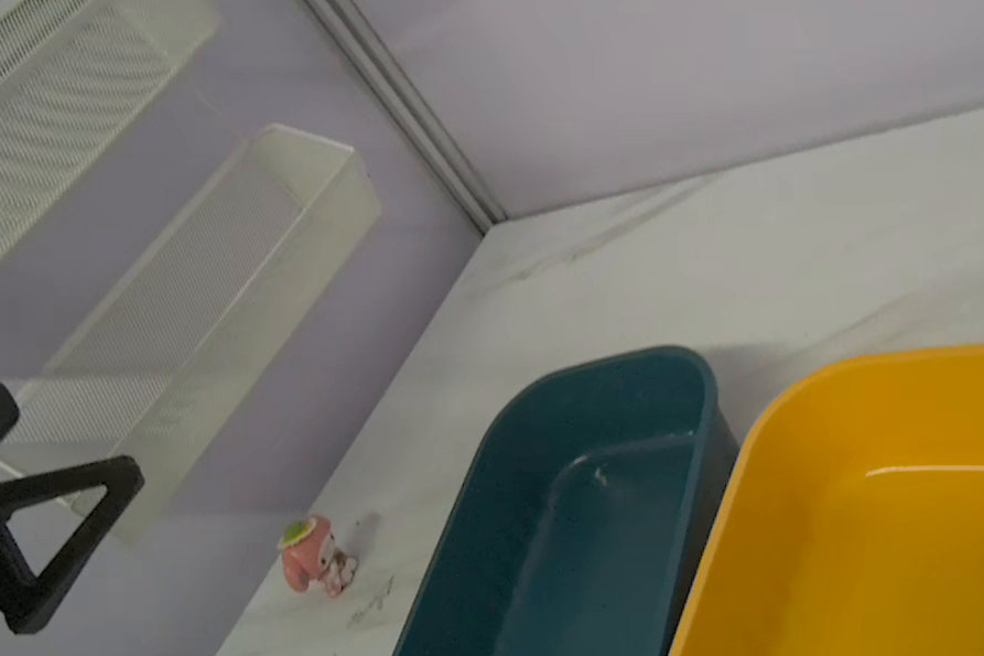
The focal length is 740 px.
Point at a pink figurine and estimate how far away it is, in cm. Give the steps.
Location: (314, 561)
Endpoints: (289, 525), (338, 596)
Apparent size = √((338 − 289)² + (596 − 525)²) = 86 px
Real size ≈ 6.5 cm
Depth = focal length × real size ÷ apparent size = 740 × 6.5 ÷ 86 = 55.9 cm
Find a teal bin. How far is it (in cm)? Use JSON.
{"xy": [534, 640], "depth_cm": 43.1}
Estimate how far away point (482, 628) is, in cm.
43.7
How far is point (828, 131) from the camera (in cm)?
58.2
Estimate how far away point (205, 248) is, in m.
0.64
